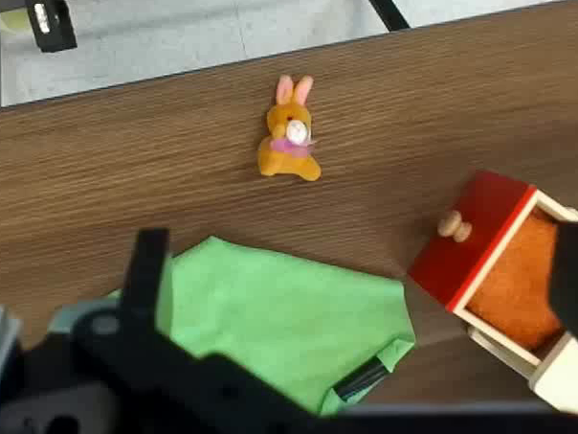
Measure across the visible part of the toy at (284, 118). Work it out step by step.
Real span ≈ 7.6 cm
Endpoints: (281, 77), (290, 173)
Span in pixels = √((290 - 281)² + (173 - 77)²) = 96 px
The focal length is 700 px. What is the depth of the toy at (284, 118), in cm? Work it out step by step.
Depth = focal length · real span / span in pixels = 700 · 7.6 / 96 = 55.4 cm
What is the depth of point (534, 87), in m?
0.58
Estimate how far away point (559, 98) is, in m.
0.59
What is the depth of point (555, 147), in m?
0.60
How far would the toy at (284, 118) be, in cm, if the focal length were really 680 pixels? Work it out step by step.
Depth = focal length · real span / span in pixels = 680 · 7.6 / 96 = 53.8 cm
